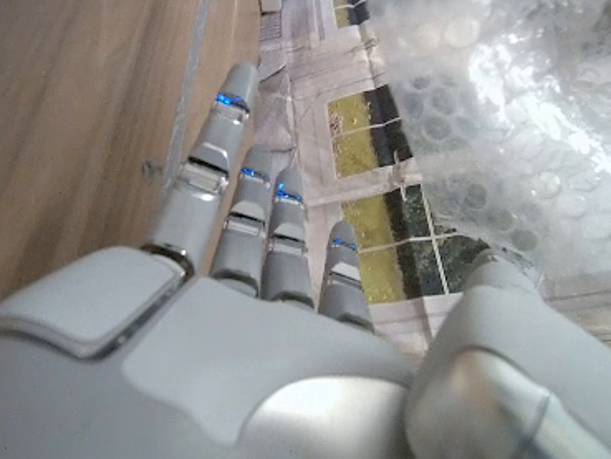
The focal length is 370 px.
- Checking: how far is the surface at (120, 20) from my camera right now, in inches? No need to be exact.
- The surface at (120, 20) sits about 8 in away.
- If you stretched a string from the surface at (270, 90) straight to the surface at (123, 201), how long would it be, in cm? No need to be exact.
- About 54 cm apart.
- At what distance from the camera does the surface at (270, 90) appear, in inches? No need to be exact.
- It's roughly 27 in from the lens.
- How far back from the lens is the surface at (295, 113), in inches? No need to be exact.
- Approximately 26 in.
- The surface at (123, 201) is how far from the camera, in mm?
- Around 212 mm.
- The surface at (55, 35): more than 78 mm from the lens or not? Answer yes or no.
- yes
